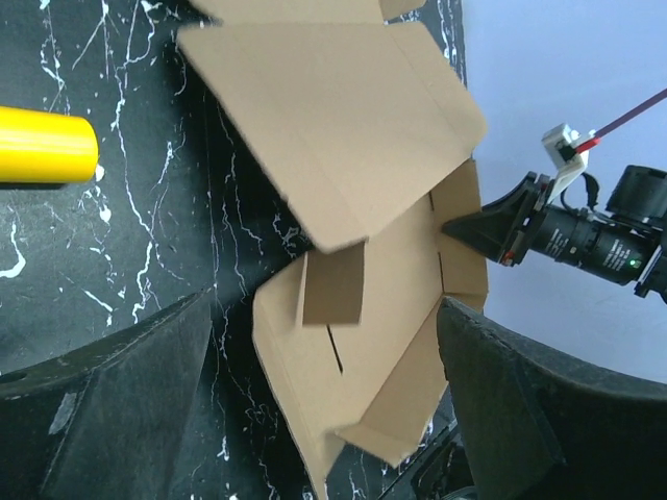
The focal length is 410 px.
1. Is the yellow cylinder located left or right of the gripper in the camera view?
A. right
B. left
B.
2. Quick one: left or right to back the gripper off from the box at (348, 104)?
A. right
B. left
B.
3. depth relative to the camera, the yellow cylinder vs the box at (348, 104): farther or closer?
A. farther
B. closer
B.
